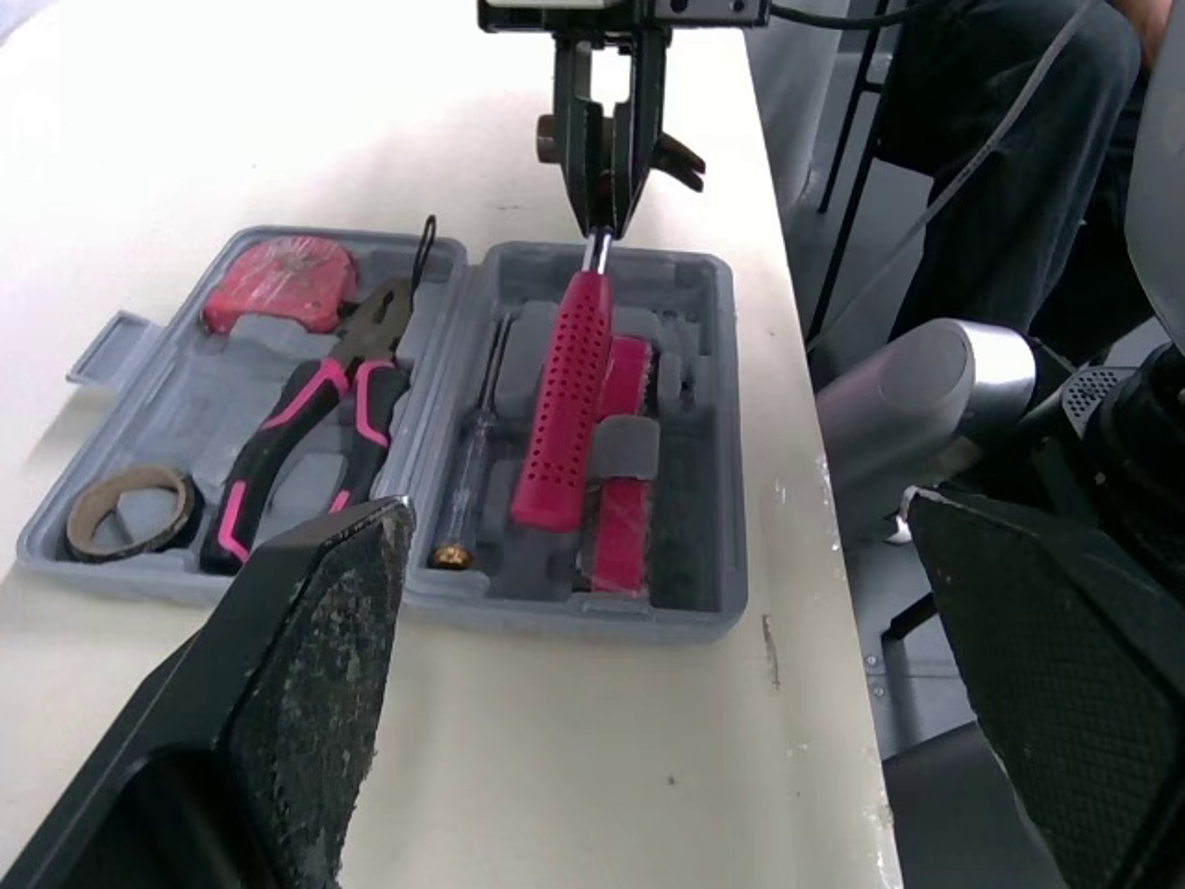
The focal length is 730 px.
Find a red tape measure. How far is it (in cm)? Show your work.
Pixel: (280, 282)
Edges: (216, 286), (355, 284)
Span in pixels = sqrt((355 - 216)^2 + (286 - 284)^2) = 139 px
True span ≈ 6.3 cm
Distance from the camera = focal length * true span / span in pixels = 730 * 6.3 / 139 = 33.1 cm
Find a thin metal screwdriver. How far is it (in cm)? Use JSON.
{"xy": [476, 419], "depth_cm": 27.7}
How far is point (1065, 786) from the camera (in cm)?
7.0
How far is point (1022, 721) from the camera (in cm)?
7.7
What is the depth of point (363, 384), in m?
0.280
